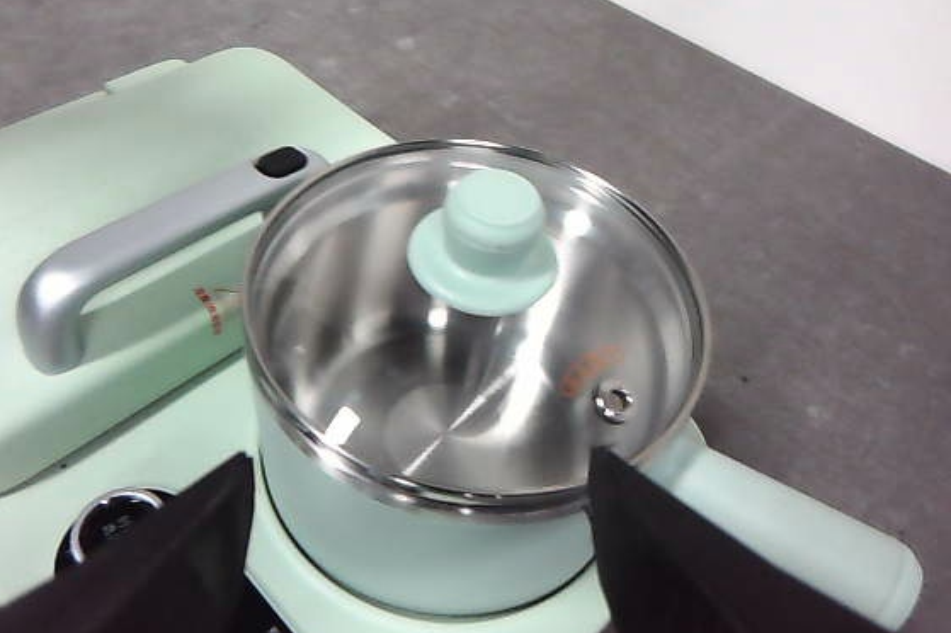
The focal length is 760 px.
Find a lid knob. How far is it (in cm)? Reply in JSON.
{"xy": [480, 252], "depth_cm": 22.9}
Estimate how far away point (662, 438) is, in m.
0.227
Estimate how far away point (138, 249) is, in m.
0.287
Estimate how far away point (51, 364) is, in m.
0.286
